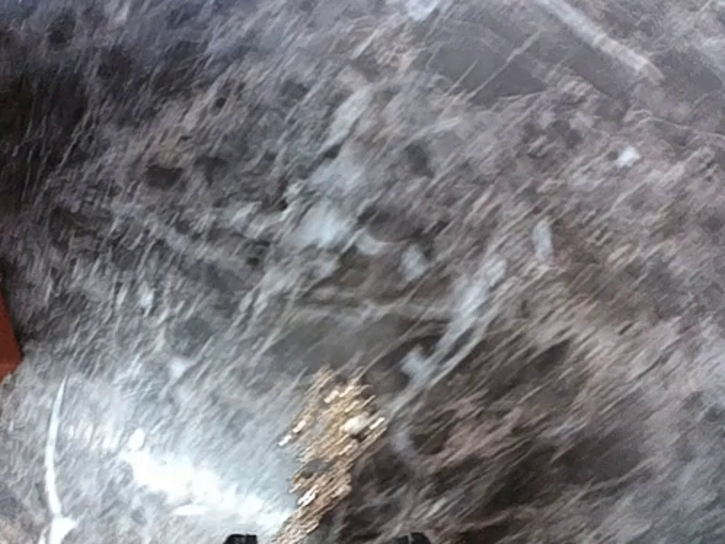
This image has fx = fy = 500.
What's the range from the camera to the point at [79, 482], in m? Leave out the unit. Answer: 0.122
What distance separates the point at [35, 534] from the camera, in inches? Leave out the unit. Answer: 4.8
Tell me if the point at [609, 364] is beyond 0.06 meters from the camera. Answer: yes
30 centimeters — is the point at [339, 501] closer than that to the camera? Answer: yes
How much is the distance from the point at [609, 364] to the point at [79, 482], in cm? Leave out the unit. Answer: 14.7
